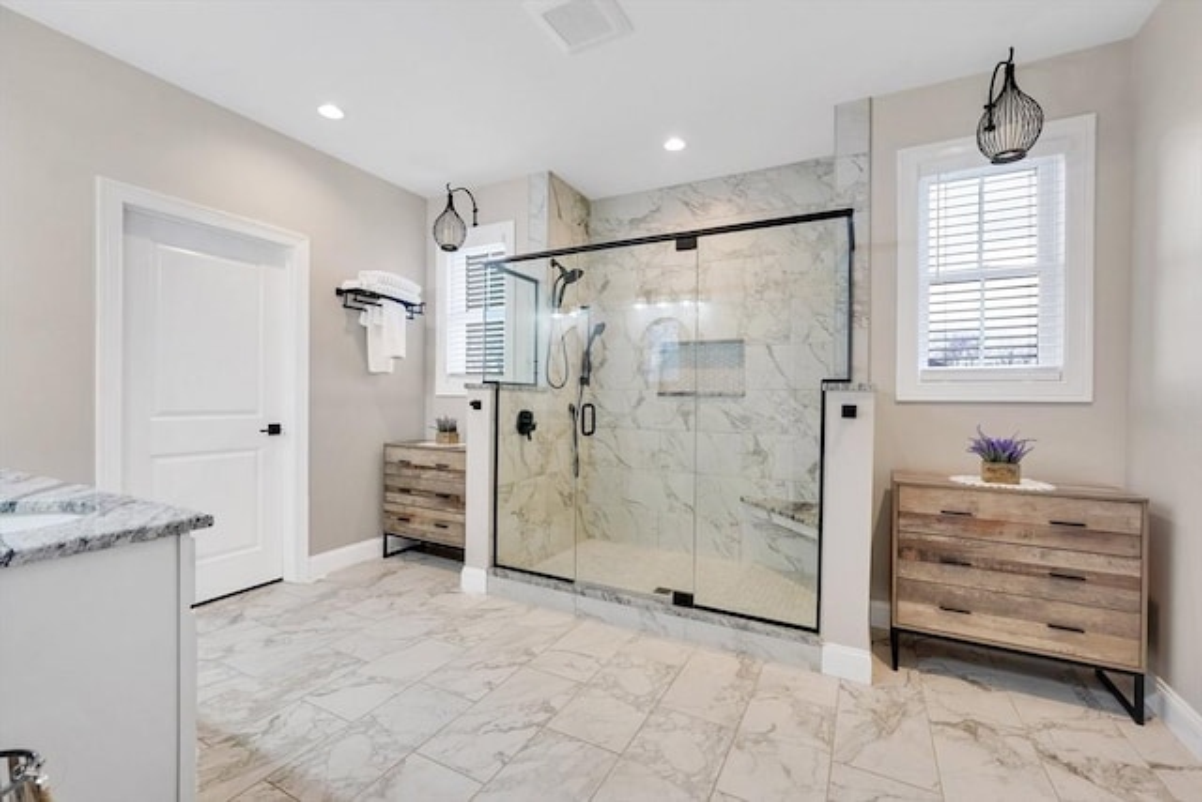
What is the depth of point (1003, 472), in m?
2.219
